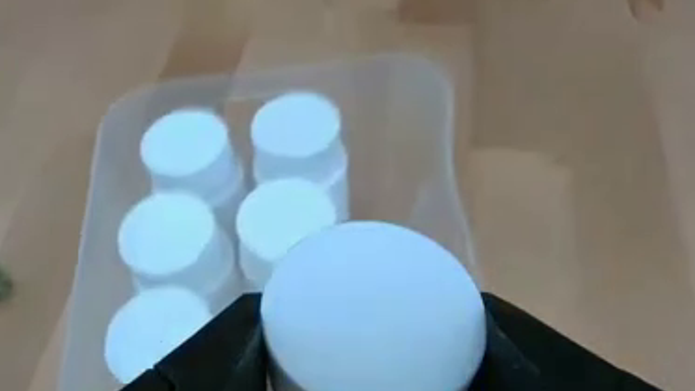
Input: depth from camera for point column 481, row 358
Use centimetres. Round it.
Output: 9
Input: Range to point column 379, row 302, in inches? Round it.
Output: 4
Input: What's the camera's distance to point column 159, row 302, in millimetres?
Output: 191
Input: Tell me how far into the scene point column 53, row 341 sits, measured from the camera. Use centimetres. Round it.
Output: 26
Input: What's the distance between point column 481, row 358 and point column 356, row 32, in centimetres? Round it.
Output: 32
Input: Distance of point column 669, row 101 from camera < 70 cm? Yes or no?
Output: yes
